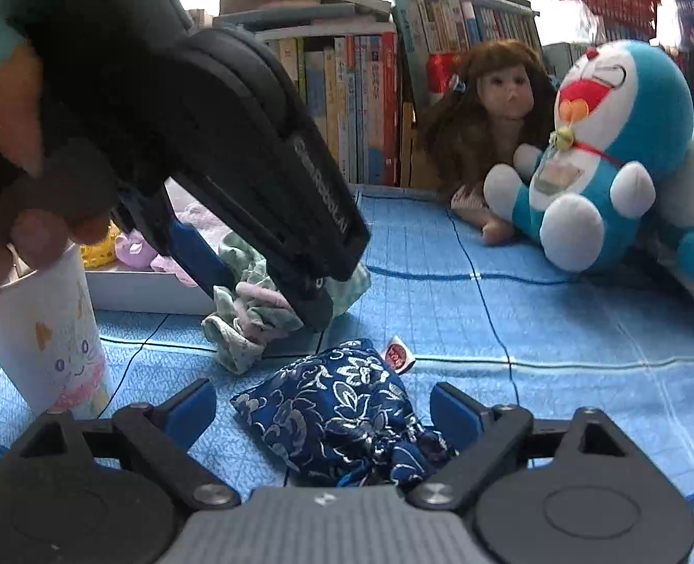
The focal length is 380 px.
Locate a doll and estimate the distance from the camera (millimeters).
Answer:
[495, 114], 391 millimeters

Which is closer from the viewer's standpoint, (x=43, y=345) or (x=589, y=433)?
(x=589, y=433)

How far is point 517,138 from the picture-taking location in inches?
15.62

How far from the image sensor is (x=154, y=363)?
0.200 metres

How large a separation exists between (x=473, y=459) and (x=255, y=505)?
4.3 cm

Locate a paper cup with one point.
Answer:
(49, 335)

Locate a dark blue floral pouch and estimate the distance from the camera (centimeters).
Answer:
(336, 412), 13.2 centimeters

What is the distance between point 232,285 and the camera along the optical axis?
204 millimetres

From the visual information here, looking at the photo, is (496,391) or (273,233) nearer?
(273,233)

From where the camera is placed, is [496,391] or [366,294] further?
[366,294]

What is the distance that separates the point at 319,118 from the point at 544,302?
0.433 m

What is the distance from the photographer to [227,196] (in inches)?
4.20

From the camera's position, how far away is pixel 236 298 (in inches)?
7.67

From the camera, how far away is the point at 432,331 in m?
0.234

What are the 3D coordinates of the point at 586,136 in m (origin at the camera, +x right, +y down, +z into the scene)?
(0.209, -0.126, 0.266)

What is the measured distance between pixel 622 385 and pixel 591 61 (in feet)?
0.925

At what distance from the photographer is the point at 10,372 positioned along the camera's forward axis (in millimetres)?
125

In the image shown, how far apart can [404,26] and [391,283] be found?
16.01 inches

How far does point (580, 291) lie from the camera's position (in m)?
0.276

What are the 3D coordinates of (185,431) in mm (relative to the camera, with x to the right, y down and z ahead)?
(-49, 45, 102)
